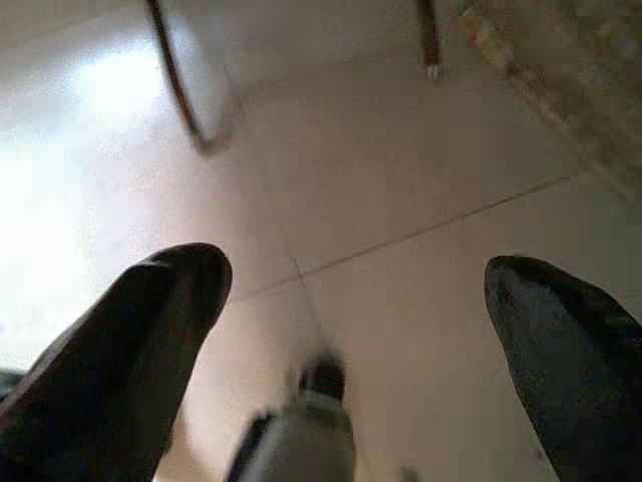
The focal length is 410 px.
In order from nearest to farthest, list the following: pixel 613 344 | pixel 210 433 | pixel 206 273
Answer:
pixel 613 344 < pixel 206 273 < pixel 210 433

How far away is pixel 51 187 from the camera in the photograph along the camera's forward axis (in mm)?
680

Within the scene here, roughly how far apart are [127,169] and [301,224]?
30.5 cm

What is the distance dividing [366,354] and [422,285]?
137 mm

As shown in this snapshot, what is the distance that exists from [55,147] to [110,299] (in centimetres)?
76.8

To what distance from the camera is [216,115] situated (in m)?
0.674

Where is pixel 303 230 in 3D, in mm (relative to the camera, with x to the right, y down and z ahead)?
(-28, -9, 647)

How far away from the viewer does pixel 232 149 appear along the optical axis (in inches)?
26.21

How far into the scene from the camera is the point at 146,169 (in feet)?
2.200

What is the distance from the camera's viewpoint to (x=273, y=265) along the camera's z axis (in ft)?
2.106

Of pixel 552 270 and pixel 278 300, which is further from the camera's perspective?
pixel 278 300

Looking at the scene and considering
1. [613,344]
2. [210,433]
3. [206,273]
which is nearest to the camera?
[613,344]

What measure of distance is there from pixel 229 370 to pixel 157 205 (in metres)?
0.287

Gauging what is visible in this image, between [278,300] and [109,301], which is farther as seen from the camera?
[278,300]

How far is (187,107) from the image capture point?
2.040 ft

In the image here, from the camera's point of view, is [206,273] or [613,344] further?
[206,273]

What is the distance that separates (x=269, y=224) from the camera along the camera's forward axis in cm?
65.0

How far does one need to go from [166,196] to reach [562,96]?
681mm

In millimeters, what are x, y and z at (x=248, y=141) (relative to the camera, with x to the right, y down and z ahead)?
(-120, -156, 667)

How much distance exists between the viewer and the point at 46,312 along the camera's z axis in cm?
65.2

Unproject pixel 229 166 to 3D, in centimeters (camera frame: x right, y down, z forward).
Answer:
(-15.0, -11.4, 66.3)

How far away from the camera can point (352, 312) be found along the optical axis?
0.630 meters
